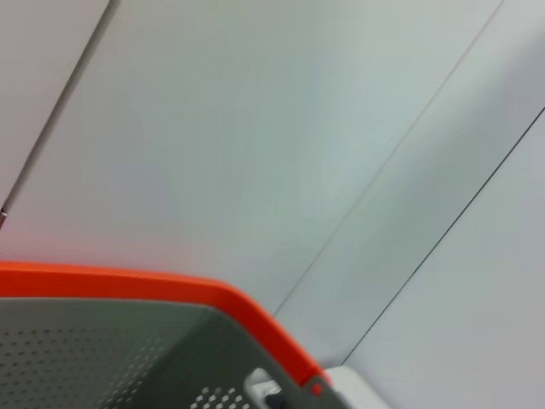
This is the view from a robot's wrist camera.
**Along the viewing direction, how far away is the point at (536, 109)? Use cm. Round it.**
Approximately 86cm.

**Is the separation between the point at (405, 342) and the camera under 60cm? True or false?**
false

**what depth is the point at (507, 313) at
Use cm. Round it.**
Approximately 85cm.

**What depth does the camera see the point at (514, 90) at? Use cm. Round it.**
Roughly 75cm.

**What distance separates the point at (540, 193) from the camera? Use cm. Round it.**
Looks like 84cm.

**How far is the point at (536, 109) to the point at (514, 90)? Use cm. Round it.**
I get 14cm.

